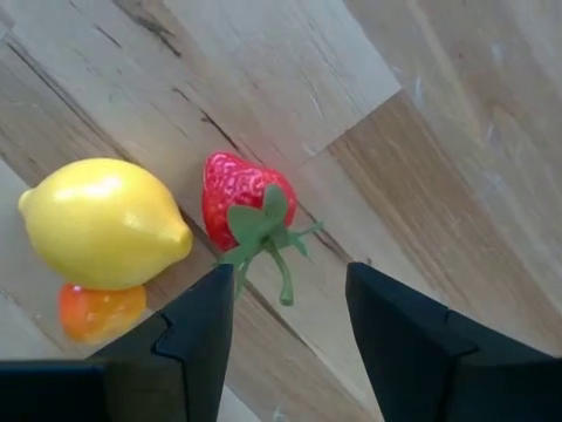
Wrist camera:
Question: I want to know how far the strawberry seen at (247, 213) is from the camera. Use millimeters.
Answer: about 109 millimeters

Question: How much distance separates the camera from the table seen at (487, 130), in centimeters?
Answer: about 12.9 centimeters

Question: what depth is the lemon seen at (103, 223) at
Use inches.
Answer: about 4.4 inches

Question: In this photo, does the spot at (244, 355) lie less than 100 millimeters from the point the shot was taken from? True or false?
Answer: false

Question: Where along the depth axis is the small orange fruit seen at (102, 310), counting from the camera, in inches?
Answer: about 5.1 inches

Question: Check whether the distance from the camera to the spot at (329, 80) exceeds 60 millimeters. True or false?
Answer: true

